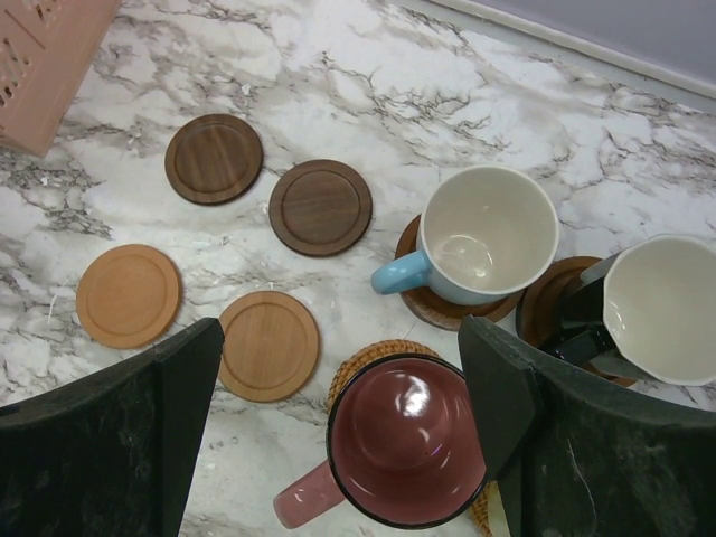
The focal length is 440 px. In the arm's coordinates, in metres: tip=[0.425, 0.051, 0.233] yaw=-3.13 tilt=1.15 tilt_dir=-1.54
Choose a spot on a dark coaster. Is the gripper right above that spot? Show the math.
Dark coaster: pixel (321, 200)
Spot straight below the gripper: (358, 362)
Offset right in the picture ~ -0.031 m
Offset up in the picture ~ 0.138 m
Picture right, in the arm's axes = (cos(yaw), sin(yaw)) = (cos(-3.13), sin(-3.13)) = (-1.000, -0.012)
Picture up, in the arm's axes = (-sin(yaw), cos(yaw)) = (0.012, -1.000)
Move = offset right * picture right + offset up * picture up = -0.031 * (-1.000, -0.012) + 0.138 * (0.012, -1.000) = (0.033, -0.138) m
Target = tip + move = (0.425, 0.051) + (0.033, -0.138) = (0.458, -0.087) m
Length of the move = sqrt(0.033**2 + (-0.138)**2) = 0.142 m
Lined up (within 0.02 m)? 0.142 >= 0.02, so no
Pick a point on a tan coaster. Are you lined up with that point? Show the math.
Tan coaster: pixel (130, 285)
Spot straight below the gripper: (358, 362)
Offset right in the picture ~ -0.194 m
Offset up in the picture ~ 0.065 m
Picture right, in the arm's axes = (cos(yaw), sin(yaw)) = (cos(-3.13), sin(-3.13)) = (-1.000, -0.012)
Picture up, in the arm's axes = (-sin(yaw), cos(yaw)) = (0.012, -1.000)
Move = offset right * picture right + offset up * picture up = -0.194 * (-1.000, -0.012) + 0.065 * (0.012, -1.000) = (0.195, -0.063) m
Target = tip + move = (0.425, 0.051) + (0.195, -0.063) = (0.620, -0.012) m
Length of the move = sqrt(0.195**2 + (-0.063)**2) = 0.205 m
Lined up (within 0.02 m)? 0.205 >= 0.02, so no
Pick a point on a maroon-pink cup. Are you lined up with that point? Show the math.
Maroon-pink cup: pixel (406, 461)
Spot straight below the gripper: (358, 362)
Offset right in the picture ~ 0.036 m
Offset up in the picture ~ -0.073 m
Picture right, in the arm's axes = (cos(yaw), sin(yaw)) = (cos(-3.13), sin(-3.13)) = (-1.000, -0.012)
Picture up, in the arm's axes = (-sin(yaw), cos(yaw)) = (0.012, -1.000)
Move = offset right * picture right + offset up * picture up = 0.036 * (-1.000, -0.012) + (-0.073) * (0.012, -1.000) = (-0.037, 0.073) m
Target = tip + move = (0.425, 0.051) + (-0.037, 0.073) = (0.388, 0.124) m
Length of the move = sqrt((-0.037)**2 + 0.073**2) = 0.082 m
Lined up (within 0.02 m)? 0.082 >= 0.02, so no
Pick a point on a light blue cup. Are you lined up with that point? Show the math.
Light blue cup: pixel (488, 232)
Spot straight below the gripper: (358, 362)
Offset right in the picture ~ 0.103 m
Offset up in the picture ~ 0.097 m
Picture right, in the arm's axes = (cos(yaw), sin(yaw)) = (cos(-3.13), sin(-3.13)) = (-1.000, -0.012)
Picture up, in the arm's axes = (-sin(yaw), cos(yaw)) = (0.012, -1.000)
Move = offset right * picture right + offset up * picture up = 0.103 * (-1.000, -0.012) + 0.097 * (0.012, -1.000) = (-0.102, -0.098) m
Target = tip + move = (0.425, 0.051) + (-0.102, -0.098) = (0.323, -0.047) m
Length of the move = sqrt((-0.102)**2 + (-0.098)**2) = 0.141 m
Lined up (within 0.02 m)? 0.141 >= 0.02, so no
